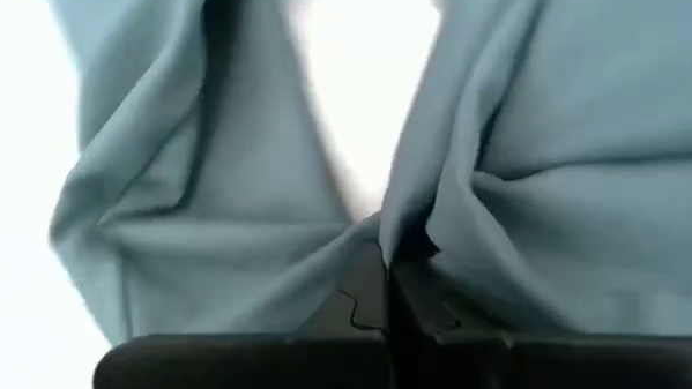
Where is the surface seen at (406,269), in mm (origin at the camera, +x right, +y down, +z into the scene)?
(13, 17, 82)

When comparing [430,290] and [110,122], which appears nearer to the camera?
[430,290]

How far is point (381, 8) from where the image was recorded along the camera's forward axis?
12.9 cm

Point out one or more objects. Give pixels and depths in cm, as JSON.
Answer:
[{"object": "garment", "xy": [419, 232], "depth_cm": 10.9}]

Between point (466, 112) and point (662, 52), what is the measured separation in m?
0.053

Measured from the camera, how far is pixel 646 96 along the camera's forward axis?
0.325 ft

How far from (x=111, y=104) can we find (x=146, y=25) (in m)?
0.034

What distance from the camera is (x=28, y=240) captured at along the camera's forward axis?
0.158m

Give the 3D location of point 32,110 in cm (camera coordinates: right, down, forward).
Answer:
(-14.1, -3.8, 16.6)

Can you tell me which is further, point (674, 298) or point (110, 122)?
point (110, 122)

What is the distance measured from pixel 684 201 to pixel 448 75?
0.071 metres

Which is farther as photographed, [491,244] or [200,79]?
[200,79]

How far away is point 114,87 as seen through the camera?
0.145 metres

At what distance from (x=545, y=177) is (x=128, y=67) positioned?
15.4 cm

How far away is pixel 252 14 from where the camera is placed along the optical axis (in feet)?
0.459

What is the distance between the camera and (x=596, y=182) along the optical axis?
0.101m

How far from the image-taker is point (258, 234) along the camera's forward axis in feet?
0.427

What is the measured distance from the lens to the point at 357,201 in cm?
12.6
